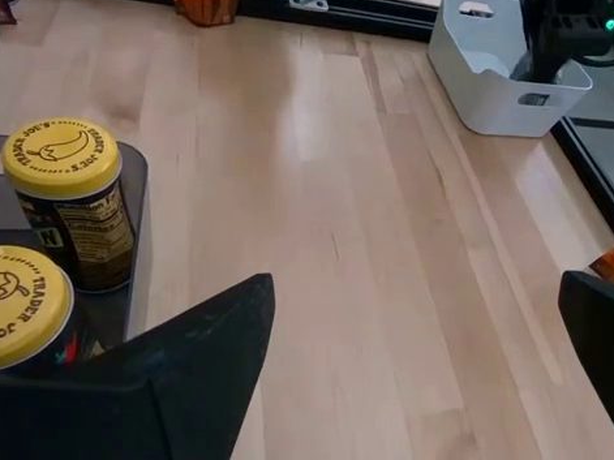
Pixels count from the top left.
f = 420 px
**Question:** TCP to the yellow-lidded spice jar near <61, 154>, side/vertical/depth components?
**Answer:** left: 162 mm, up: 15 mm, forward: 107 mm

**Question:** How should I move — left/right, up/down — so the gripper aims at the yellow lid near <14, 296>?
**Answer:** left: 149 mm, down: 28 mm

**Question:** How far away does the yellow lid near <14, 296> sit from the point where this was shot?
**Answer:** about 162 mm

